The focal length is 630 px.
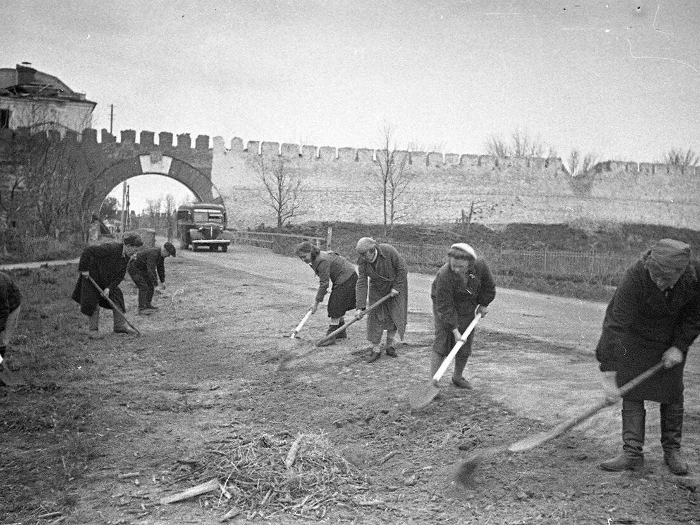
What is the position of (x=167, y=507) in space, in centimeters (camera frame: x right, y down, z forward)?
(-127, 171, 439)

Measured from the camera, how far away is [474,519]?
400 cm

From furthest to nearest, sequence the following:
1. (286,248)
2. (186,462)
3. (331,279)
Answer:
(286,248), (331,279), (186,462)

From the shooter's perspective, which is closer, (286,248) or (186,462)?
(186,462)

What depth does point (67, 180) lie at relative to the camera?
93.4 feet

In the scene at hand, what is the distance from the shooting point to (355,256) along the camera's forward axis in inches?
893

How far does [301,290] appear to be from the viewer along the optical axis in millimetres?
14648

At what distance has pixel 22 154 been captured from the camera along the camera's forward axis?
26008mm

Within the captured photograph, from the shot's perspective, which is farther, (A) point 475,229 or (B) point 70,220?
(A) point 475,229

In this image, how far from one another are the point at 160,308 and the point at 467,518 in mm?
9897

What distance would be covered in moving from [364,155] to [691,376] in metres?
29.6

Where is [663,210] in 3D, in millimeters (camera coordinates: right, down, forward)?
(11770, -1935, 23828)

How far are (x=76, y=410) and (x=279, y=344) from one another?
3204 mm

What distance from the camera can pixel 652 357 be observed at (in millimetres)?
4121

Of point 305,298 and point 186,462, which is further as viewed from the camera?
point 305,298

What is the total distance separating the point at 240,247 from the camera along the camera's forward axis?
104ft

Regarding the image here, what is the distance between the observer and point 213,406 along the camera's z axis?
22.0 ft

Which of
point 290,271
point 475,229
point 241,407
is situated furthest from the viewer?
point 475,229

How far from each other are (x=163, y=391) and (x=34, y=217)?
69.5 feet

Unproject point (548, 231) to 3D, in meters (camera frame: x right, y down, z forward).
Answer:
(10.85, -1.71, 34.61)

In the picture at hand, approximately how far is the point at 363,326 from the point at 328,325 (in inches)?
22.3

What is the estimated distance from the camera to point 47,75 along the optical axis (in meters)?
30.6

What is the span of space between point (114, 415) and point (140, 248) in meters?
4.02
